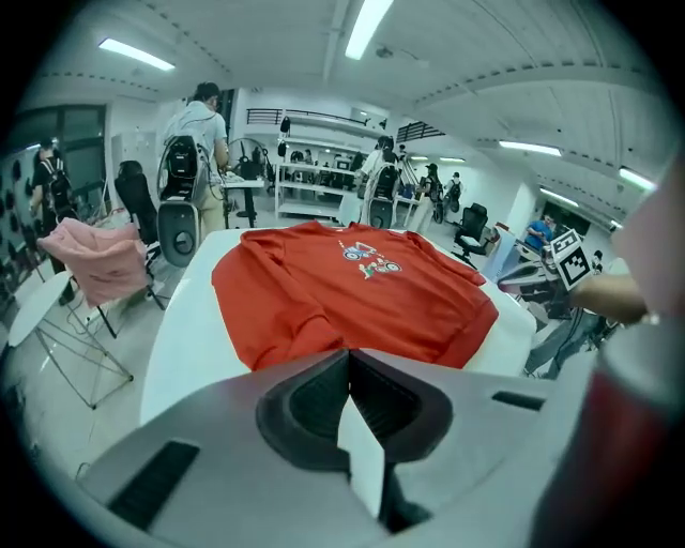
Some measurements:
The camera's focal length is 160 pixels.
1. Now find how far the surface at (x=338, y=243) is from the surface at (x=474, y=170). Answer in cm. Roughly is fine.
640 cm
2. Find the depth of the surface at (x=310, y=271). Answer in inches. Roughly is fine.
11 in
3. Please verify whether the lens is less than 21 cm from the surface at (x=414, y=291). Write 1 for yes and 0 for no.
0
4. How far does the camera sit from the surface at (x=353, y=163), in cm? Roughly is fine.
264 cm
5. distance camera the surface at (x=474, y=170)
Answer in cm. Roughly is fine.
395 cm
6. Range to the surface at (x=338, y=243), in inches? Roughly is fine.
16 in
